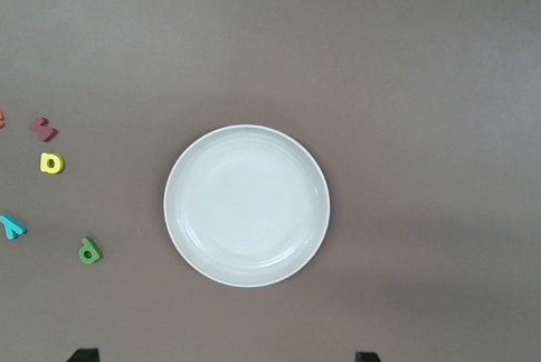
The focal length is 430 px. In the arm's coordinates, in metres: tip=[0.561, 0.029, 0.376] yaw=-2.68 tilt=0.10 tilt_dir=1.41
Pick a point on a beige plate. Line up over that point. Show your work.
Beige plate: pixel (246, 205)
Where the gripper would land: (265, 192)
Gap right in the picture ≈ -0.024 m
Gap up in the picture ≈ -0.016 m
Picture right, in the arm's axes = (cos(yaw), sin(yaw)) = (cos(-2.68), sin(-2.68)) = (-0.895, -0.445)
Picture up, in the arm's axes = (-sin(yaw), cos(yaw)) = (0.445, -0.895)
Move = gap right · picture right + gap up · picture up = -0.024 · (-0.895, -0.445) + (-0.016) · (0.445, -0.895) = (0.014, 0.025) m
Goal = tip + move = (0.561, 0.029) + (0.014, 0.025) = (0.575, 0.054) m
Length of the move = √(0.014² + 0.025²) = 0.029 m
Lined up already (within 0.02 m)? 0.029 ≥ 0.02, so no
